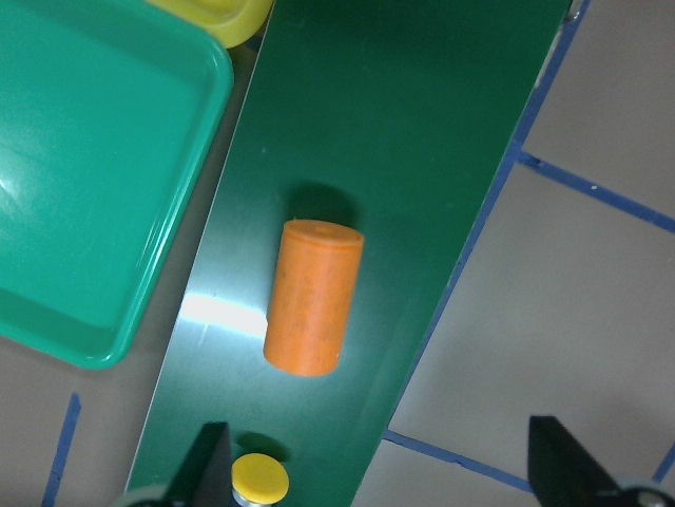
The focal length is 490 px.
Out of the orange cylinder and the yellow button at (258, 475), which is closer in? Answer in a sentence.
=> The closer one is the orange cylinder.
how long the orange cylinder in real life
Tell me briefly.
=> About 3.4 inches, I think.
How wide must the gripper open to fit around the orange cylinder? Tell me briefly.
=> Somewhere near 1.7 inches.
